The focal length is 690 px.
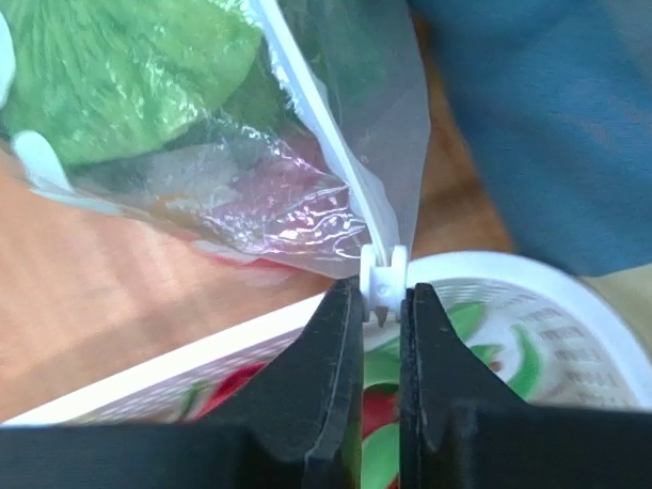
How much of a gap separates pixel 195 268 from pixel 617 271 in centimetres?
21.8

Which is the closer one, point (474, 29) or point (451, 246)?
point (474, 29)

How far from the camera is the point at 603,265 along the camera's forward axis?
23.0cm

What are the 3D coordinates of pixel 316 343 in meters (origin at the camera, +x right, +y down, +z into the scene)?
(-0.001, 0.015, 0.108)

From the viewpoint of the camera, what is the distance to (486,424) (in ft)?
0.116

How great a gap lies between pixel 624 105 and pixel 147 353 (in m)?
0.267

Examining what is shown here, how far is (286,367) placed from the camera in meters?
0.098

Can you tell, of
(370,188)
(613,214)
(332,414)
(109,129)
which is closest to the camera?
(332,414)

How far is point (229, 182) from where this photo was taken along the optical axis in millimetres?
178

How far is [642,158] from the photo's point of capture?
20.3 cm

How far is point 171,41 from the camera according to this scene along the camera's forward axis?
17.1cm

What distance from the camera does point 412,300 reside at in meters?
0.129

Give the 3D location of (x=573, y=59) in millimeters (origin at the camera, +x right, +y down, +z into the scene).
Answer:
(81, -60, 215)

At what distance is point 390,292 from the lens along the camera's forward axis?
137mm

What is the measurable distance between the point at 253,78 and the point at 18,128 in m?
0.082

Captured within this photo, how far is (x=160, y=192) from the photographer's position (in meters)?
0.189

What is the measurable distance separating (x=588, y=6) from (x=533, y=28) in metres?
0.023

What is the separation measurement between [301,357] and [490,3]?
7.08 inches

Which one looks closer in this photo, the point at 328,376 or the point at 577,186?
the point at 328,376

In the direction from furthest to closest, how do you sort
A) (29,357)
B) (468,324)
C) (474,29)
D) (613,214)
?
1. (29,357)
2. (468,324)
3. (474,29)
4. (613,214)

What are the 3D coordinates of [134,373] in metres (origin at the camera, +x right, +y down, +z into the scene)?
(-0.074, 0.050, 0.279)

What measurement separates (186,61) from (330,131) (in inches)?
1.86
